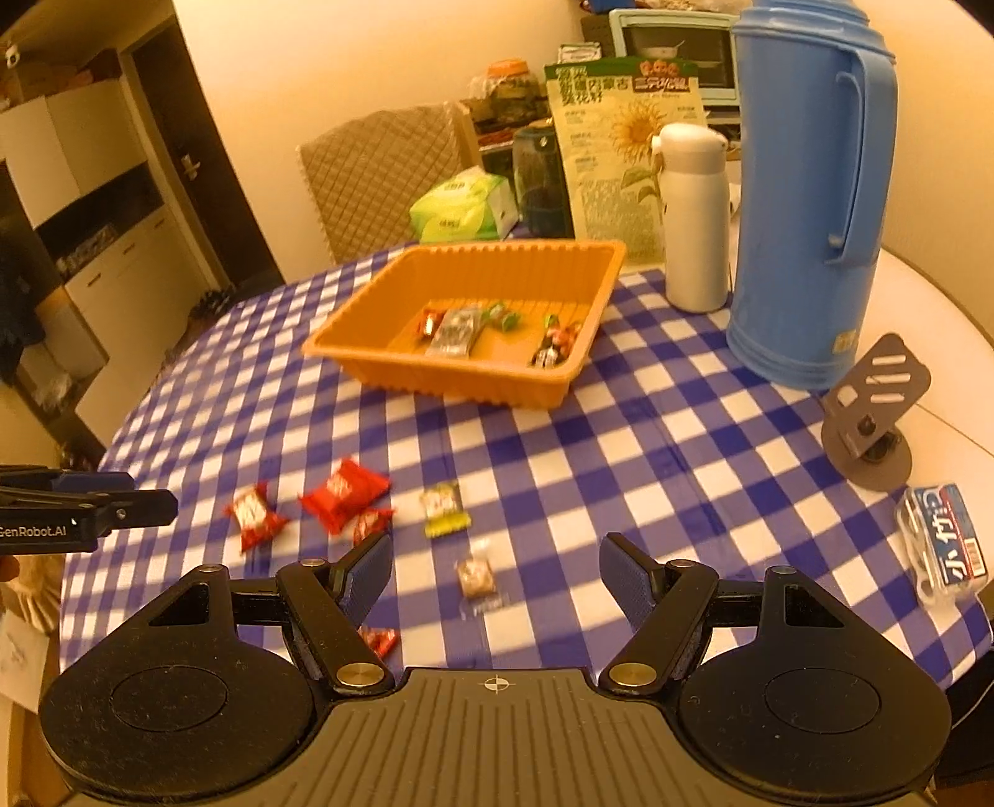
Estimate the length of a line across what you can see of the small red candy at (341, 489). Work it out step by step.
True size ≈ 3.5 cm
Edges: (330, 476), (361, 510)
Size in pixels = sqrt((361 - 330)^2 + (510 - 476)^2) = 46 px
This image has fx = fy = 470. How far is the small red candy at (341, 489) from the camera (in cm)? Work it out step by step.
Depth = focal length * true size / size in pixels = 470 * 3.5 / 46 = 35.8 cm
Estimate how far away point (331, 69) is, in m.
1.002
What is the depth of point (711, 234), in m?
0.367
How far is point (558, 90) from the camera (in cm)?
40.8
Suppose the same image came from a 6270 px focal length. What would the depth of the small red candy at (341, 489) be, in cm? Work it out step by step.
Depth = focal length * true size / size in pixels = 6270 * 3.5 / 46 = 477.1 cm
